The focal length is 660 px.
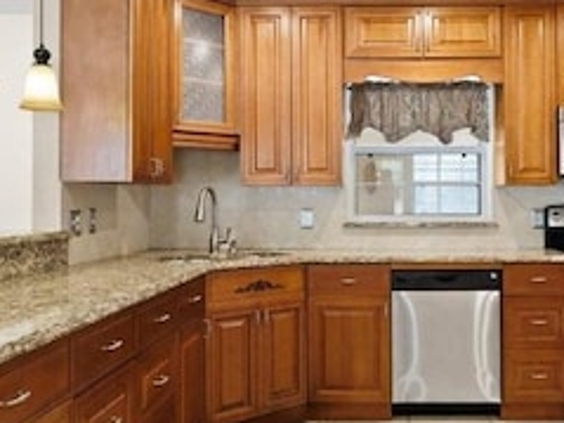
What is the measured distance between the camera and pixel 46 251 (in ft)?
10.1

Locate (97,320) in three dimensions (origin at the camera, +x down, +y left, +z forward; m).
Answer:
(0.31, 0.52, 2.01)

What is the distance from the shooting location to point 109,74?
3.22 m

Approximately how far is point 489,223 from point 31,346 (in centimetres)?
313

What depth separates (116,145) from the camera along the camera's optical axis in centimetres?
322

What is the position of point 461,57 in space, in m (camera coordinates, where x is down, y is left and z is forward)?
(-0.94, -1.11, 3.86)

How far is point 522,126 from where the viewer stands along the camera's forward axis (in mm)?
3802

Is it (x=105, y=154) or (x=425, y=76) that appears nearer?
(x=105, y=154)

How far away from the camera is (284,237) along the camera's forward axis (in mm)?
4331

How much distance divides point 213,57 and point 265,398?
1.98 m

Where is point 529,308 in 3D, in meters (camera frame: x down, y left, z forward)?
(0.54, -1.40, 3.51)

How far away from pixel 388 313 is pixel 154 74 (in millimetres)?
1786

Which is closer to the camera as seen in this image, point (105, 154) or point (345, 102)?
point (105, 154)

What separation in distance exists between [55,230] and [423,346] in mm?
1991

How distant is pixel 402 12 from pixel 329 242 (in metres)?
1.51

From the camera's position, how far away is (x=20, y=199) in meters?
4.86

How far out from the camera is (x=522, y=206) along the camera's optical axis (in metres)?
4.08

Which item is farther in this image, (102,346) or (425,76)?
(425,76)

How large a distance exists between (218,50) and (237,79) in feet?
0.65

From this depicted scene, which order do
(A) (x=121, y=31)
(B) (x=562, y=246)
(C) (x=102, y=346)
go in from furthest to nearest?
(B) (x=562, y=246) > (A) (x=121, y=31) > (C) (x=102, y=346)

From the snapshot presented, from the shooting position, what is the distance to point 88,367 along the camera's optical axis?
2.01 metres

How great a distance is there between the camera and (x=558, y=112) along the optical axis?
3753 mm

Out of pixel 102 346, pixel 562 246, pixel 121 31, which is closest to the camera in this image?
pixel 102 346
